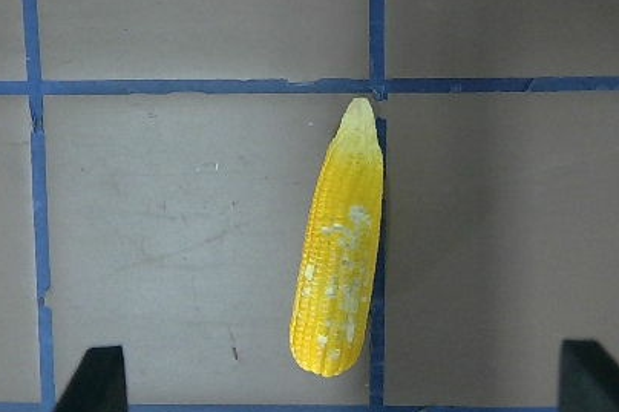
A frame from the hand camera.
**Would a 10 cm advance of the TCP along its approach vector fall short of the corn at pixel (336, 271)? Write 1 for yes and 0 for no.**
1

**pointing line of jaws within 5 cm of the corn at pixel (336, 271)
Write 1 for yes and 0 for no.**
0

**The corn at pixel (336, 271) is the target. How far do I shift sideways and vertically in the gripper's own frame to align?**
right 2.1 cm, down 8.4 cm

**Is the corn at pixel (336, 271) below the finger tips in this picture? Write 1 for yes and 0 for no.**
0

